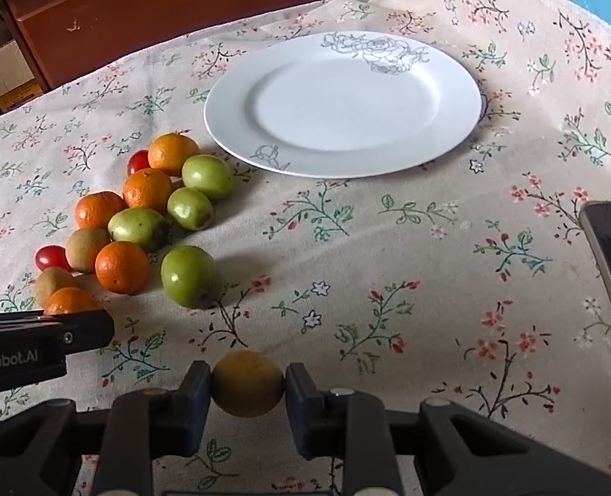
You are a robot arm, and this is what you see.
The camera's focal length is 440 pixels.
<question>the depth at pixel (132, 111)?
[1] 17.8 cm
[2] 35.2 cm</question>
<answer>[2] 35.2 cm</answer>
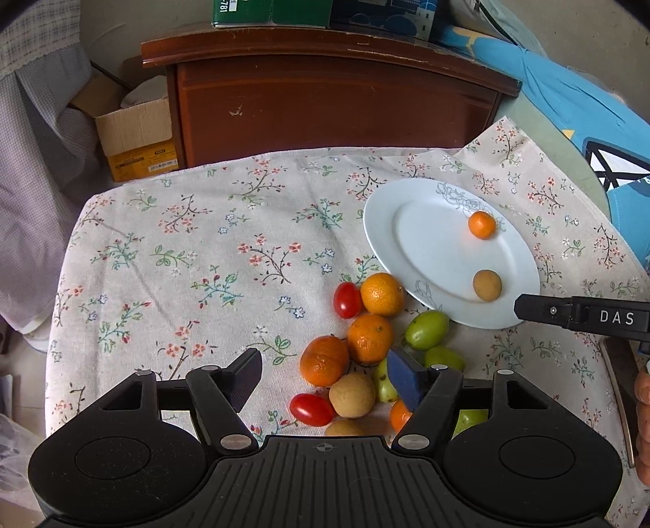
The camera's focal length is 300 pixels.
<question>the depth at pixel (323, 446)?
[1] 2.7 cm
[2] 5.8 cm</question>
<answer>[2] 5.8 cm</answer>
